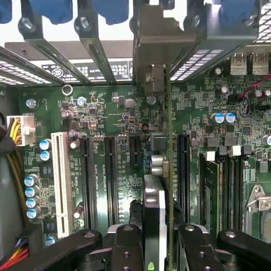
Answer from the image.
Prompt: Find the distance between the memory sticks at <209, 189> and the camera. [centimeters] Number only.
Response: 18.4

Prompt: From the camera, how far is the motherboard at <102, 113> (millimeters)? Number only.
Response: 194

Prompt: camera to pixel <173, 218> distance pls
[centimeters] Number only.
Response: 12.2

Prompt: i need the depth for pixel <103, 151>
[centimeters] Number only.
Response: 19.7

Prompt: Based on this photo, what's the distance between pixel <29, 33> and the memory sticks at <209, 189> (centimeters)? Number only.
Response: 16.2

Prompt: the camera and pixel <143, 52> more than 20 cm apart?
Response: No.

